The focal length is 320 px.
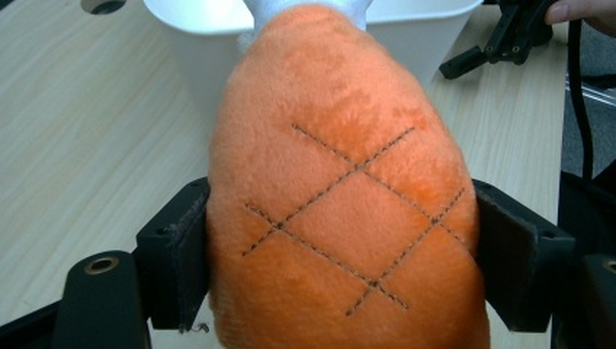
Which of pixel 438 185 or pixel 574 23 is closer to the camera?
pixel 438 185

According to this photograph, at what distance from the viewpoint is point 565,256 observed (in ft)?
0.211

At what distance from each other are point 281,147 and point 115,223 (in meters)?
0.238

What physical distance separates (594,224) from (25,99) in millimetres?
629

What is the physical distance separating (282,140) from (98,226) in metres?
0.246

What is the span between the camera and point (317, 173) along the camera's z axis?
2.67 inches

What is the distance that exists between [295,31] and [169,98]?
0.865ft

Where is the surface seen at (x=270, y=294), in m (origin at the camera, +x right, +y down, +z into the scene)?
(-0.008, 0.025, 0.067)

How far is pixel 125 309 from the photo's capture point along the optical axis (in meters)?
0.052

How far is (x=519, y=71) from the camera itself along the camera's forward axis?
34.5cm

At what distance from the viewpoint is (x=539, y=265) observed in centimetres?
6.5

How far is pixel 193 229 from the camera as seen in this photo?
0.237ft

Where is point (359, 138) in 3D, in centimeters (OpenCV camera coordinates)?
(1.1, -0.8, 6.9)

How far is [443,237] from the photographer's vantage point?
7.0 centimetres

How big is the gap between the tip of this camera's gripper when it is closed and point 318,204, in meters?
0.047

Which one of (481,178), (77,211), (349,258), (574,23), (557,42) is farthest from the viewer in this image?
(557,42)

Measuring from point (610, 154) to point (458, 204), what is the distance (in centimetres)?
137.4

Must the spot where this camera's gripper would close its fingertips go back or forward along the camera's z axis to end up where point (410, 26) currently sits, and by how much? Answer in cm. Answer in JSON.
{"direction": "forward", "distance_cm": 4.8}

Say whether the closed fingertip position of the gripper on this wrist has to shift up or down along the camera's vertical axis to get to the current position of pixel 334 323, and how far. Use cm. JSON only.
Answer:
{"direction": "down", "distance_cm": 2.3}

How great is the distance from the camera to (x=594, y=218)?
0.378 m

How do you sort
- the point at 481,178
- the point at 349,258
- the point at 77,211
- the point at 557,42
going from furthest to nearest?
1. the point at 557,42
2. the point at 481,178
3. the point at 77,211
4. the point at 349,258

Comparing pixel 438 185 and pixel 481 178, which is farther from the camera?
pixel 481 178

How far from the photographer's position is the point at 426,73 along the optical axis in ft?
0.677

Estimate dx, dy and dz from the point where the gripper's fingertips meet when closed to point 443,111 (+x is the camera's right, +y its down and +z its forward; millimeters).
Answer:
(127, -71, 203)

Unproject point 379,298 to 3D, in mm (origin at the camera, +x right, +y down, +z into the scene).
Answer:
(15, 26, 66)

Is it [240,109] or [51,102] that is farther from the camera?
[51,102]

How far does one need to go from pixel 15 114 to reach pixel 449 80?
16.74 inches
